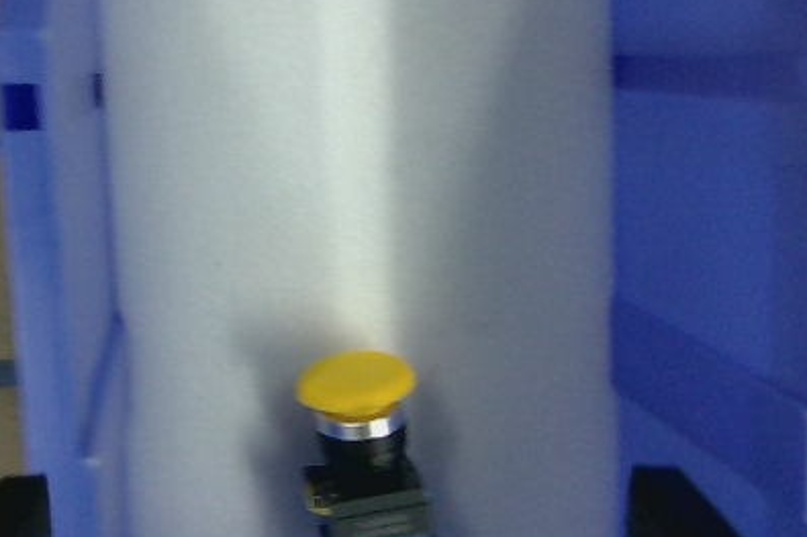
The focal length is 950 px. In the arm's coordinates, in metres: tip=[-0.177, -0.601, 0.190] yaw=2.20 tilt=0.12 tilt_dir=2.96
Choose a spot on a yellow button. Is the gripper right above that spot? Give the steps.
Yellow button: at (352, 386)
Where the gripper would land: (256, 307)
Gap right in the image ≈ 0.028 m
Gap up in the image ≈ -0.023 m
Image right, in the arm's axes = (cos(yaw), sin(yaw)) = (cos(2.20), sin(2.20)) = (-0.589, 0.808)
Image up, in the arm's axes = (-sin(yaw), cos(yaw)) = (-0.808, -0.589)
Move = gap right * image right + gap up * image up = 0.028 * (-0.589, 0.808) + (-0.023) * (-0.808, -0.589) = (0.002, 0.036) m
Goal = tip + move = (-0.177, -0.601) + (0.002, 0.036) = (-0.175, -0.565) m
Distance to move = sqrt(0.002^2 + 0.036^2) = 0.036 m
Lined up (within 0.02 m)? 0.036 >= 0.02, so no
